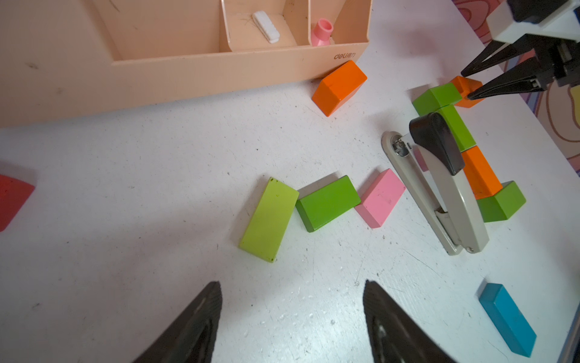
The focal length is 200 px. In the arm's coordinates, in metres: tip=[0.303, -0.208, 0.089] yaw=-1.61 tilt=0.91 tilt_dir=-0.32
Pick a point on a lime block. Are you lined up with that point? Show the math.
Lime block: at (269, 219)
Going straight down, the gripper lands at: (259, 283)
Offset right in the picture ≈ 0.002 m
Offset up in the picture ≈ 0.044 m
Picture right, in the arm's axes = (cos(yaw), sin(yaw)) = (cos(-1.61), sin(-1.61)) = (-0.039, -0.999)
Picture up, in the arm's axes = (-sin(yaw), cos(yaw)) = (0.999, -0.039)
Move = offset right * picture right + offset up * picture up = 0.002 * (-0.039, -0.999) + 0.044 * (0.999, -0.039) = (0.044, -0.004) m
Target = tip + move = (0.303, -0.208) + (0.044, -0.004) = (0.347, -0.212) m
Length of the move = sqrt(0.044^2 + (-0.004)^2) = 0.044 m
Lined up (within 0.02 m)? 0.044 >= 0.02, so no
